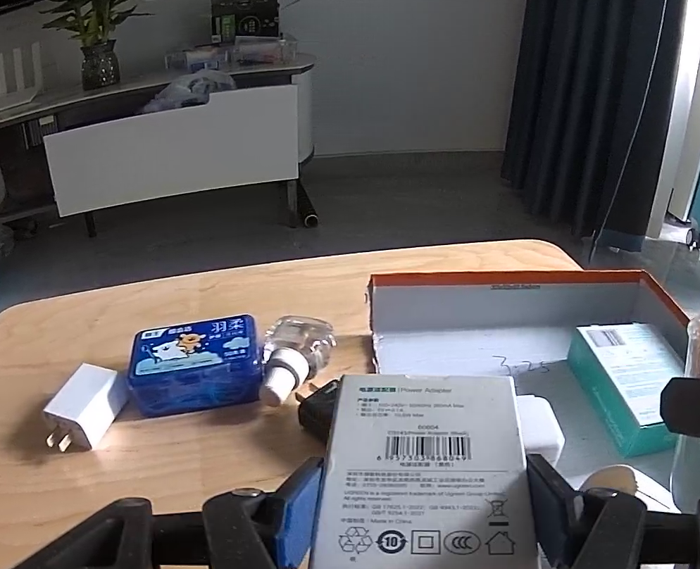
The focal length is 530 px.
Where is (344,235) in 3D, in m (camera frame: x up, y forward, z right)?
(0.127, 1.375, -0.015)

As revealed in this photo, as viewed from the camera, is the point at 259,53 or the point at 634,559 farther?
the point at 259,53

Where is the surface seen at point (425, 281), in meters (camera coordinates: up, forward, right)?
(0.002, 0.376, 0.054)

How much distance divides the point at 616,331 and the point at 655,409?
0.258 feet

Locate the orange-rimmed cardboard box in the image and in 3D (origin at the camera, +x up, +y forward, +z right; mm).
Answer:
(661, 294), at (-2, 360, 240)

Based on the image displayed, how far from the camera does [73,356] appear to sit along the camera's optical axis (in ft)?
1.258

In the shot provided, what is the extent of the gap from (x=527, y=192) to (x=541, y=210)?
92mm

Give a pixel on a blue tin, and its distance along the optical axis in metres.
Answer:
(196, 364), 0.321 metres

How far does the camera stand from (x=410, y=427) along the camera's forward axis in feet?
0.488

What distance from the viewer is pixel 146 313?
430mm

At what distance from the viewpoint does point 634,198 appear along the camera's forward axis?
1.205 metres

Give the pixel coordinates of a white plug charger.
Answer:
(80, 406)

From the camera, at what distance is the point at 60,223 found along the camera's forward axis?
1.501 m

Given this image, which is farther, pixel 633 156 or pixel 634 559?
pixel 633 156

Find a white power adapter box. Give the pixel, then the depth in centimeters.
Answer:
(425, 473), 13.4 centimeters

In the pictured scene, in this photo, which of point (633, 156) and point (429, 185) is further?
point (429, 185)

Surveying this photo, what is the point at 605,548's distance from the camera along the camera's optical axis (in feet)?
0.228

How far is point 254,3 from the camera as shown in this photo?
131.9 cm

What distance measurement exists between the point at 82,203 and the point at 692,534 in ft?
4.238

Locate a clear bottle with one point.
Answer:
[298, 350]

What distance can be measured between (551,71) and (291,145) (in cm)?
75.0

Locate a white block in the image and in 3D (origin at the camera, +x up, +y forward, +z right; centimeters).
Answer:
(541, 424), at (-7.7, 27.1, 10.5)

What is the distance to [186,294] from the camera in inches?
17.84
